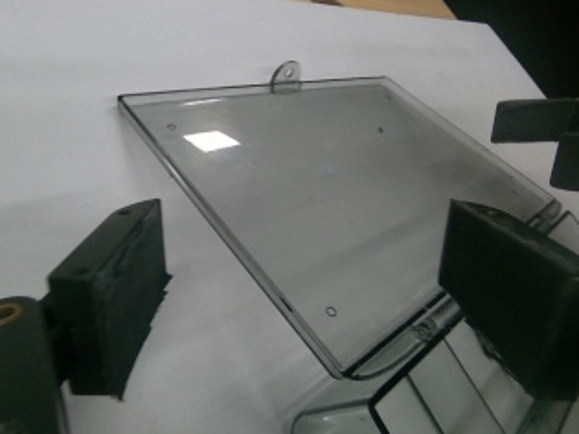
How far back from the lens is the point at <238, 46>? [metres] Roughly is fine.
0.20 metres

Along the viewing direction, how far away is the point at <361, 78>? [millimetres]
255 millimetres

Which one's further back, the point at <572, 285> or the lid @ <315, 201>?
The lid @ <315, 201>

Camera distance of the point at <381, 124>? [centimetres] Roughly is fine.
24 centimetres

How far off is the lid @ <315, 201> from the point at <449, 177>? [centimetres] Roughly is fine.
11 centimetres

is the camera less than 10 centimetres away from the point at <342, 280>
No

